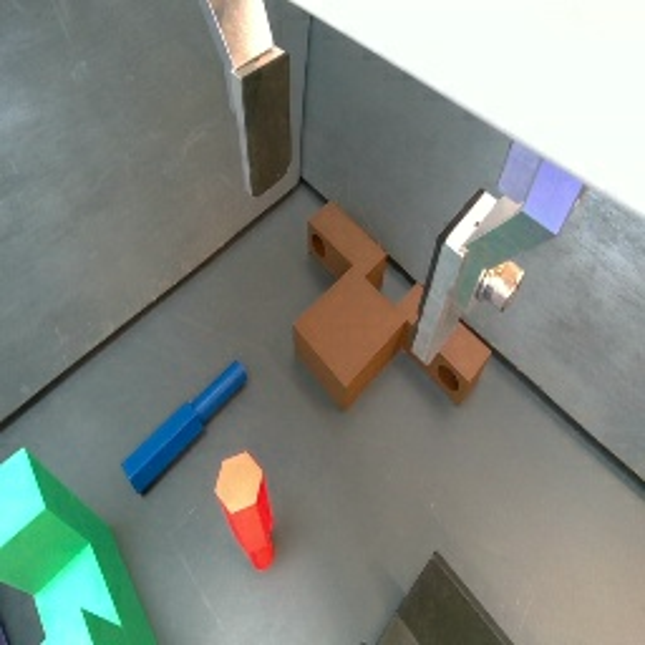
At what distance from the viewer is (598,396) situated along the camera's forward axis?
0.282 metres

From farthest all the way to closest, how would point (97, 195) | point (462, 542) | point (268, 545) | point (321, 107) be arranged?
point (321, 107) → point (97, 195) → point (462, 542) → point (268, 545)

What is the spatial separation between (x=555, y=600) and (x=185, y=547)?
24.3 centimetres

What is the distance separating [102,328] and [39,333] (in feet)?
0.146

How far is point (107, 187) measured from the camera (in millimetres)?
329

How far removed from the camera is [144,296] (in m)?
0.350

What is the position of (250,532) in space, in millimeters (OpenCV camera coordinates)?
(-33, 79, 200)

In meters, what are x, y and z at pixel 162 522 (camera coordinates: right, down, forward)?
(-0.106, 0.103, 0.273)

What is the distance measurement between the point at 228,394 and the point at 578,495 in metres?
0.263

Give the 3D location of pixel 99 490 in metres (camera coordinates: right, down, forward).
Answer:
(-0.156, 0.089, 0.283)

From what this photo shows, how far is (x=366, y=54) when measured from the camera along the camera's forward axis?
12.74 inches

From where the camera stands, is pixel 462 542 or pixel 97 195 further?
pixel 97 195

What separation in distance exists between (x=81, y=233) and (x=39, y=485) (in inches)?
7.37

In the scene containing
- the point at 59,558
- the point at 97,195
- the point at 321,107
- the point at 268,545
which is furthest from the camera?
the point at 321,107

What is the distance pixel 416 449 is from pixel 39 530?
0.236m

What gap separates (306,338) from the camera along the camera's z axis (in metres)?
0.307

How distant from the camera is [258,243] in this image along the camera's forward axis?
397 millimetres

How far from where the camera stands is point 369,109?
340mm

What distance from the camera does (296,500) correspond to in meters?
0.280

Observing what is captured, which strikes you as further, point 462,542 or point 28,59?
point 28,59

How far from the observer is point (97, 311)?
32.9cm

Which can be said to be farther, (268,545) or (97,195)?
(97,195)

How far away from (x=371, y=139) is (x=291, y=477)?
0.226 metres
